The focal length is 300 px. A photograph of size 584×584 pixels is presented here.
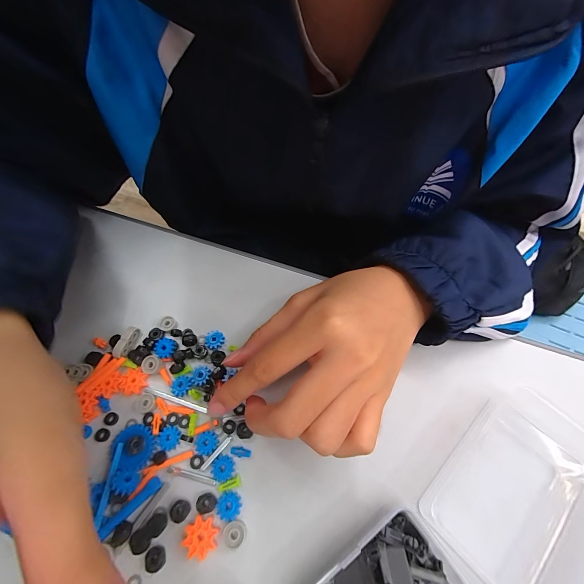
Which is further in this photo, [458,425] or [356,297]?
[458,425]

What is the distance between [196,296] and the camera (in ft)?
0.787

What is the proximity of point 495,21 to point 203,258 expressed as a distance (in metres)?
0.232

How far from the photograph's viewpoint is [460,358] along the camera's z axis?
21.0cm

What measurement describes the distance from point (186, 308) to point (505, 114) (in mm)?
270

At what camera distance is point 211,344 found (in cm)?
21.6

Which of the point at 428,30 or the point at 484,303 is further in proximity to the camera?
the point at 484,303

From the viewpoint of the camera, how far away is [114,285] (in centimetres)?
24.4

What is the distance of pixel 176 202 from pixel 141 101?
0.266 ft

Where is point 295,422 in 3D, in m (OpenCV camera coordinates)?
(0.002, 0.060, 0.139)

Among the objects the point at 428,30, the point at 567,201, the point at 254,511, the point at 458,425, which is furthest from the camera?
the point at 567,201

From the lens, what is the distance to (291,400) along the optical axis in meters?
0.143

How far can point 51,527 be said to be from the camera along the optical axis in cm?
9.3

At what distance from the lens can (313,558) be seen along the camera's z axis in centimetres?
15.7

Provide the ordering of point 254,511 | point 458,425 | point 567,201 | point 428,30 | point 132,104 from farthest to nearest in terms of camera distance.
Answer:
point 567,201
point 132,104
point 458,425
point 254,511
point 428,30

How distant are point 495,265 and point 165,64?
0.846 ft

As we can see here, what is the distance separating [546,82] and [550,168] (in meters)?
0.085

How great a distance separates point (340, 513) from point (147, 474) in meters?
0.113

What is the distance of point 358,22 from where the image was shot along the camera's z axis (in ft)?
0.569

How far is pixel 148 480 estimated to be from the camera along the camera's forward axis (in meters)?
0.173

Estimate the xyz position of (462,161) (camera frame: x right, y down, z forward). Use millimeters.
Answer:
(137, -105, 241)

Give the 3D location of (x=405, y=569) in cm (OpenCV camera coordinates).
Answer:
(5.3, 12.9, 14.0)

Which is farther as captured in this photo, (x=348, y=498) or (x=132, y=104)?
(x=132, y=104)
